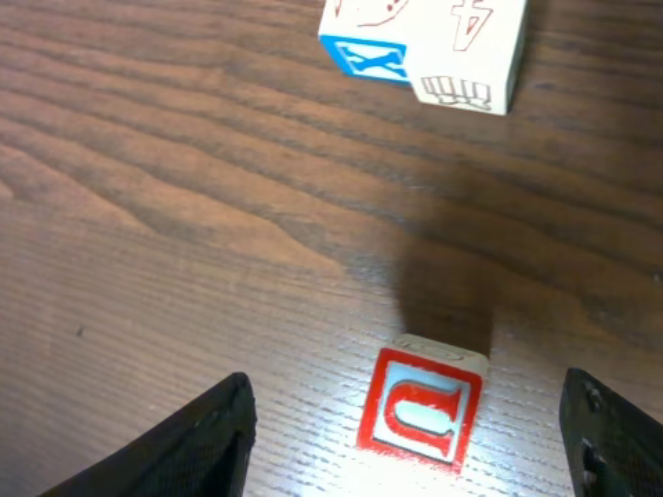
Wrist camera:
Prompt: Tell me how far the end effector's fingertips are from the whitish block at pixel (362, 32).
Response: 106 mm

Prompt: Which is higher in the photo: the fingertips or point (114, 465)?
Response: the fingertips

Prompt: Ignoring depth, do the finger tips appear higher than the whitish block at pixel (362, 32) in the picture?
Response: no

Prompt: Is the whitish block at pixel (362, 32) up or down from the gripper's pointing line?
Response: up

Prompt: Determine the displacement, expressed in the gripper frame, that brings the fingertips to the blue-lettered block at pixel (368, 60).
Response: 11 mm to the left; 66 mm up; 87 mm forward

